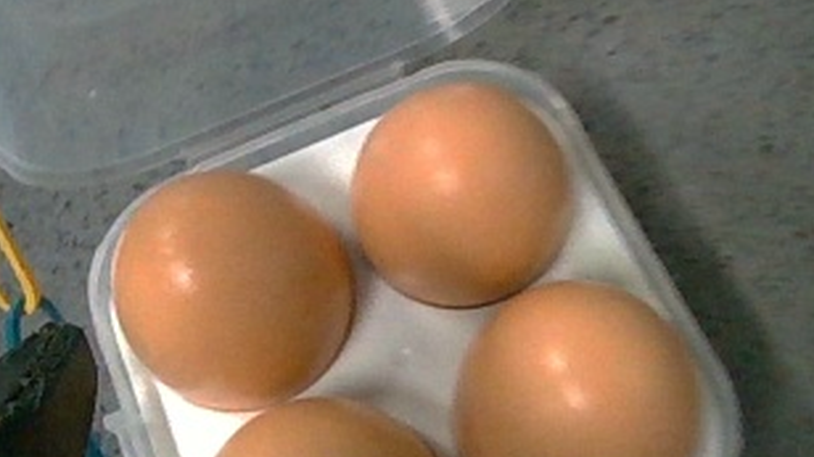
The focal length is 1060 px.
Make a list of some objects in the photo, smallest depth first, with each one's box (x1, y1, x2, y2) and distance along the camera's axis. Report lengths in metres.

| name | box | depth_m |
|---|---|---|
| brown egg | [114, 172, 354, 409] | 0.171 |
| brown egg | [352, 82, 574, 306] | 0.177 |

